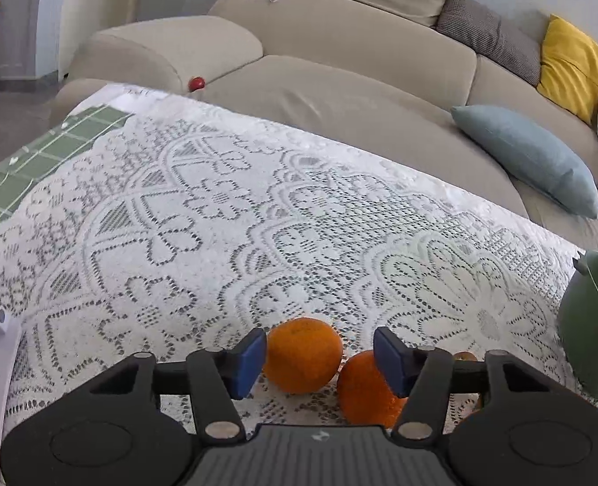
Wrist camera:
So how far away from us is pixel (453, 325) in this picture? Around 24.7cm.
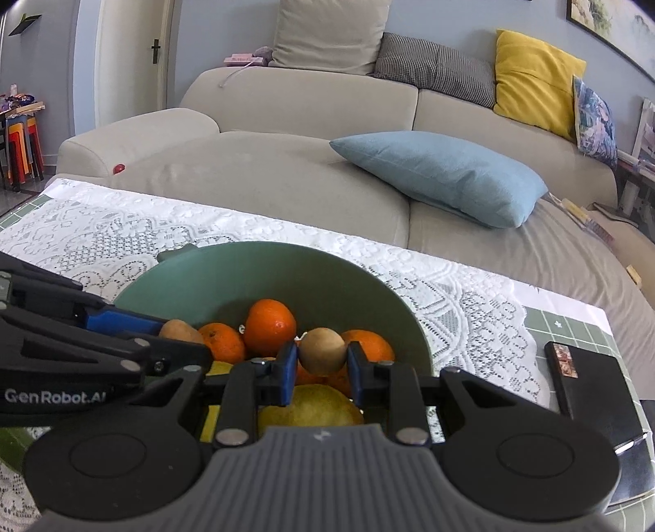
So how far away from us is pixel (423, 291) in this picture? Around 35.4cm.
